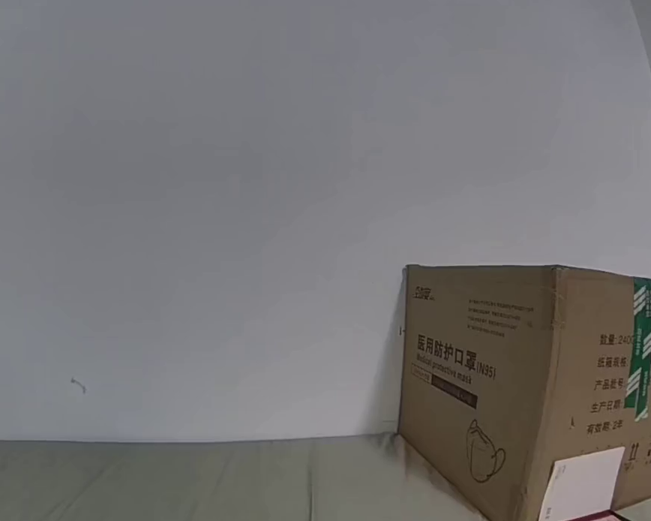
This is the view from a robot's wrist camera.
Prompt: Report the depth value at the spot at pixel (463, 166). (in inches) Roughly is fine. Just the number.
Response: 49

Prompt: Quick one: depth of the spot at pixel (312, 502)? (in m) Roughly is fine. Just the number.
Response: 0.75

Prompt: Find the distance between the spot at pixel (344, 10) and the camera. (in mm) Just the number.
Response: 1210

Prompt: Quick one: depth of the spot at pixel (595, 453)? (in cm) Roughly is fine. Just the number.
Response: 66

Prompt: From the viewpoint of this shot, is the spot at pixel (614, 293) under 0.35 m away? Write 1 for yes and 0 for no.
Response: 0

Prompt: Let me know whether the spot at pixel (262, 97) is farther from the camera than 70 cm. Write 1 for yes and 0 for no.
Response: 1

